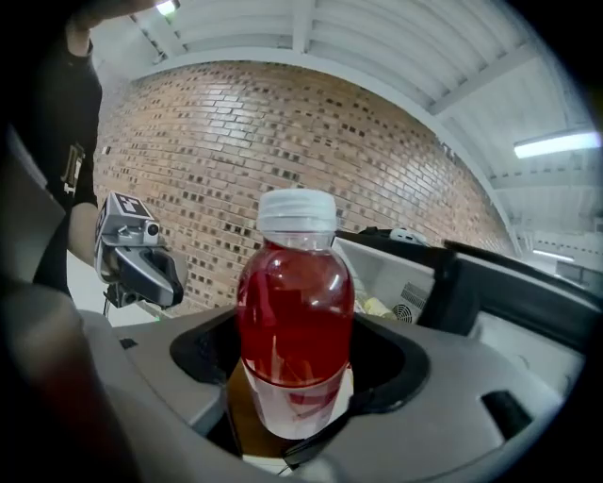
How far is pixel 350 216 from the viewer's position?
0.91m

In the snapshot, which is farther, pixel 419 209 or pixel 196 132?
pixel 419 209

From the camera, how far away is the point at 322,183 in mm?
872

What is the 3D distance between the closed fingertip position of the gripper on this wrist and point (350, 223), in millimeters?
888

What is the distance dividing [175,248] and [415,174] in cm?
196.2

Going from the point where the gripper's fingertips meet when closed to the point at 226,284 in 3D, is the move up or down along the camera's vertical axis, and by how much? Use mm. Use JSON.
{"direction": "down", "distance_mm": 281}

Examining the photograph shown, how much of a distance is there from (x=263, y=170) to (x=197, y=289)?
3.242ft

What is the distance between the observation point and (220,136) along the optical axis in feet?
2.61

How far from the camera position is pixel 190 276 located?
0.89 m

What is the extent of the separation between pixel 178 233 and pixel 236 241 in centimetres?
47.4

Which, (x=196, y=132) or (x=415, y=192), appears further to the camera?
(x=415, y=192)

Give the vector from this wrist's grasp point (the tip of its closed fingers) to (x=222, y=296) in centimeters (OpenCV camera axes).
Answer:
(-56.1, 38.3, 81.5)

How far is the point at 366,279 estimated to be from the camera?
0.49 meters

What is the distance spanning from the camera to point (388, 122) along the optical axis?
2.774 feet

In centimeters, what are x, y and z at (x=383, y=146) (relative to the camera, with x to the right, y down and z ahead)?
(62.6, -67.8, 86.7)

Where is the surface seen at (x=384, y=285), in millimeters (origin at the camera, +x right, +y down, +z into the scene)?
(285, 162, 424)

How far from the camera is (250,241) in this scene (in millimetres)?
883

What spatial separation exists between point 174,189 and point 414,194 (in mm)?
1830

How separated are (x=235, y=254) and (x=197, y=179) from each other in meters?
0.59

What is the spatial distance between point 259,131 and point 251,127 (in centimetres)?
7.2

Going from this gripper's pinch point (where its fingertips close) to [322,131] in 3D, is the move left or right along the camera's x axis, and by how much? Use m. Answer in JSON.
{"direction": "right", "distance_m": 0.159}

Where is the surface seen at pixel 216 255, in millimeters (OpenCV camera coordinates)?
(-574, 123, 883)

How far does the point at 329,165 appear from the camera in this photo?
2.828 ft

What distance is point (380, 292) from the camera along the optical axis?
0.43 m
